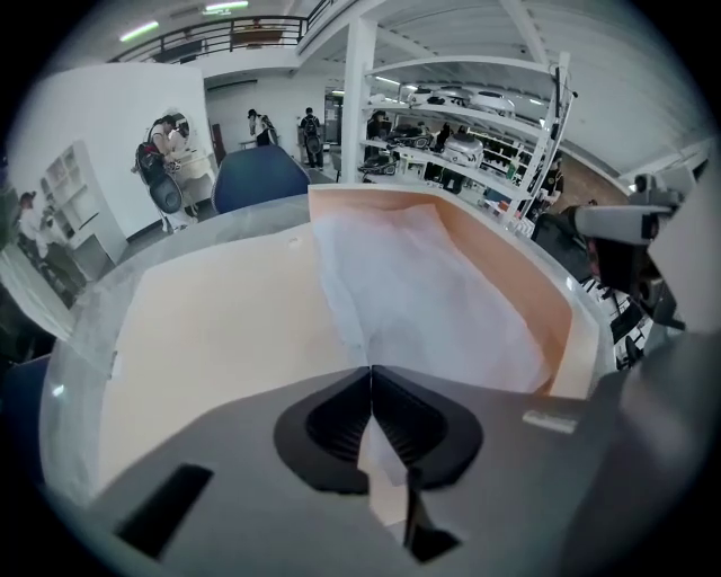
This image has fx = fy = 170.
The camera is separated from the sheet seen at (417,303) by 15.6 centimeters.
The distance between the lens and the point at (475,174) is 95.5 centimeters.
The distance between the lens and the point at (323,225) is 20.6 centimeters.
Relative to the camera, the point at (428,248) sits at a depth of 19.7 centimeters.
